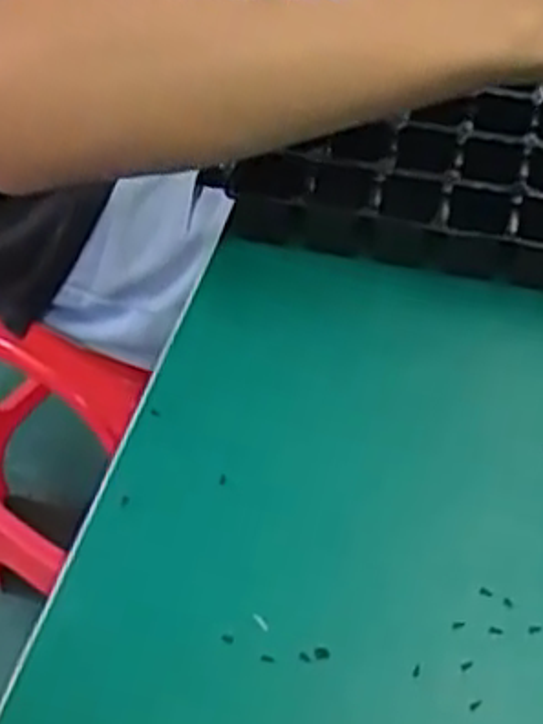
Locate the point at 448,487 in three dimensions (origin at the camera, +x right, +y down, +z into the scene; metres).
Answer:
(0.071, 0.050, 0.435)

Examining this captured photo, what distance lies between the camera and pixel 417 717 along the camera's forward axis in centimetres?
36.9

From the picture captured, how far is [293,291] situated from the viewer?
51.3 cm

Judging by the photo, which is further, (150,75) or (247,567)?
(150,75)

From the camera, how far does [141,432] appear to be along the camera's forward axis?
1.516 feet

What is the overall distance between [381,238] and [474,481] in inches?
5.25

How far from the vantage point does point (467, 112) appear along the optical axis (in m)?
0.554

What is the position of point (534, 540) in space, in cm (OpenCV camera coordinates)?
(10.3, 6.9, 41.5)

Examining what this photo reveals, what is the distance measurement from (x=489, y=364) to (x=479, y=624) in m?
0.131

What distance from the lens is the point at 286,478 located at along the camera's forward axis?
442 millimetres

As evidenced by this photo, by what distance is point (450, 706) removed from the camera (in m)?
0.371

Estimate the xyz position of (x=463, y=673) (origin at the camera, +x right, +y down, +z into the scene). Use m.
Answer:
(0.069, 0.112, 0.379)

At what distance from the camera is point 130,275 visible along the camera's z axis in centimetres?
73.6

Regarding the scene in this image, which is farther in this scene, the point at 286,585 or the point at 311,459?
the point at 311,459

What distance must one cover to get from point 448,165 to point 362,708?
0.885ft

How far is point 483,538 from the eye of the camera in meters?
0.416

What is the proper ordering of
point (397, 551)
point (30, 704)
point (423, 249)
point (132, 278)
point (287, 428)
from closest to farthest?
point (30, 704) < point (397, 551) < point (287, 428) < point (423, 249) < point (132, 278)

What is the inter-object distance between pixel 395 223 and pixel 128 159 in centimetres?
11.9

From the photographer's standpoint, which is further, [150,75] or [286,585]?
[150,75]

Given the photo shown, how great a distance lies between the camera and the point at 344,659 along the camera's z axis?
385 millimetres

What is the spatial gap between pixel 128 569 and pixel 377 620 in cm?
9.6

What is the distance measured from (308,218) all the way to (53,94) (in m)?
0.121

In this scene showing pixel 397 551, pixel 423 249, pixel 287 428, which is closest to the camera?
pixel 397 551
